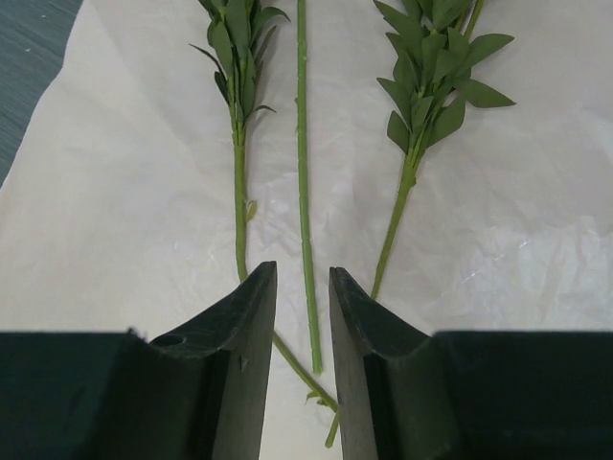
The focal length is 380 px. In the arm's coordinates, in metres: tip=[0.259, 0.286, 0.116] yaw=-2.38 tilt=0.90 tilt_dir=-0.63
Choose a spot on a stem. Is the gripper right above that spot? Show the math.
Stem: pixel (301, 101)
Going straight down, the gripper lands at: (337, 258)
Error right in the image ≈ -0.022 m
Error up in the image ≈ 0.103 m
Image right, in the arm's axes = (cos(yaw), sin(yaw)) = (cos(-2.38), sin(-2.38)) = (-0.724, -0.690)
Image up, in the arm's axes = (-sin(yaw), cos(yaw)) = (0.690, -0.724)
Move = error right × image right + error up × image up = -0.022 × (-0.724, -0.690) + 0.103 × (0.690, -0.724) = (0.087, -0.059) m
New position = tip + move = (0.259, 0.286) + (0.087, -0.059) = (0.346, 0.227) m
Length of the move = √(0.087² + (-0.059)²) = 0.105 m
Lined up (within 0.02 m)? 0.105 ≥ 0.02, so no
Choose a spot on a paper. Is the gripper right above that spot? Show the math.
Paper: pixel (118, 211)
Going straight down, the gripper lands at: (337, 258)
Error right in the image ≈ -0.162 m
Error up in the image ≈ 0.032 m
Image right, in the arm's axes = (cos(yaw), sin(yaw)) = (cos(-2.38), sin(-2.38)) = (-0.724, -0.690)
Image up, in the arm's axes = (-sin(yaw), cos(yaw)) = (0.690, -0.724)
Move = error right × image right + error up × image up = -0.162 × (-0.724, -0.690) + 0.032 × (0.690, -0.724) = (0.139, 0.089) m
New position = tip + move = (0.259, 0.286) + (0.139, 0.089) = (0.398, 0.375) m
Length of the move = √(0.139² + 0.089²) = 0.165 m
Lined up (within 0.02 m)? 0.165 ≥ 0.02, so no
